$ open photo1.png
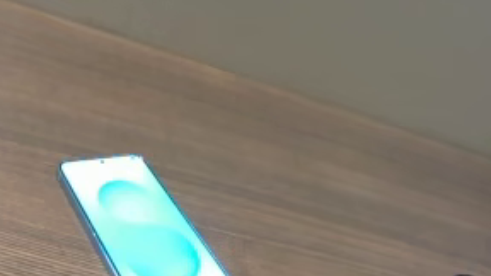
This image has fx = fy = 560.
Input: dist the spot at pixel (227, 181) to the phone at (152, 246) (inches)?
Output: Approximately 4.5 in
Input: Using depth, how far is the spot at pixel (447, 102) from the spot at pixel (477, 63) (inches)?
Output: Approximately 2.2 in
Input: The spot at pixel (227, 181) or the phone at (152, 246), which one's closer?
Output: The phone at (152, 246)
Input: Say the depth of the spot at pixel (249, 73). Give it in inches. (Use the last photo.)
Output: Approximately 25.5 in
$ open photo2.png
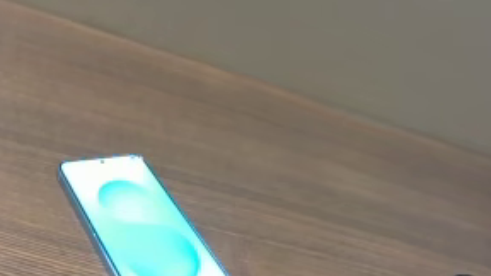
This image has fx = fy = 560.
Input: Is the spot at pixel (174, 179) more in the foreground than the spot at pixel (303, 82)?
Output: Yes
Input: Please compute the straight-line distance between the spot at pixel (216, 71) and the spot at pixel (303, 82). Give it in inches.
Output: Approximately 4.1 in
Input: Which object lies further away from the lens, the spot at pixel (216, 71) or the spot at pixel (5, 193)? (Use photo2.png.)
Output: The spot at pixel (216, 71)
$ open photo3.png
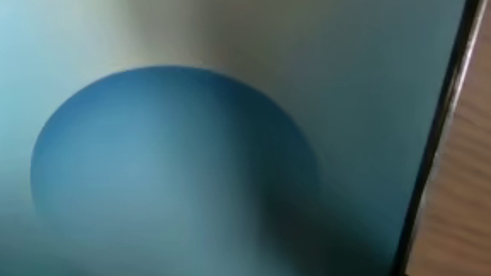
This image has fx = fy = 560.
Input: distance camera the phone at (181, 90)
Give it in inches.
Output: Approximately 2.9 in
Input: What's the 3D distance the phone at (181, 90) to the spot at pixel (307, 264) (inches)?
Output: Approximately 1.3 in
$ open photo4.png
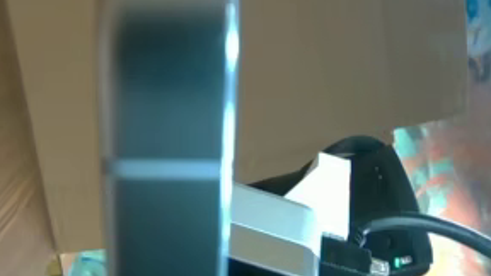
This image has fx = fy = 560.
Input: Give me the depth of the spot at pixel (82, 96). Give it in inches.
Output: Approximately 37.9 in
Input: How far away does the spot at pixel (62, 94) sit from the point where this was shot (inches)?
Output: Approximately 37.9 in
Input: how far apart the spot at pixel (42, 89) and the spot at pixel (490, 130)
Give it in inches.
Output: Approximately 84.6 in
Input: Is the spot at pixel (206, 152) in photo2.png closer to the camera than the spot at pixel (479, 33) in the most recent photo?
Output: Yes
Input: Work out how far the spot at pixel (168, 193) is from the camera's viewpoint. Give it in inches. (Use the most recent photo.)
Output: Approximately 2.1 in
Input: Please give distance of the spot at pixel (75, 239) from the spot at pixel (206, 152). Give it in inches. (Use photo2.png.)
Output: Approximately 6.5 in
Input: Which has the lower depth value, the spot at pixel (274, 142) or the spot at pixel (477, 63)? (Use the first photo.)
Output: The spot at pixel (274, 142)
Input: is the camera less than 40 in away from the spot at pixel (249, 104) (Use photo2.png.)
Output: Yes
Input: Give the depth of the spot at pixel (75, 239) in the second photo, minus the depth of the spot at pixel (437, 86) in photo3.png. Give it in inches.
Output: 10.1 in
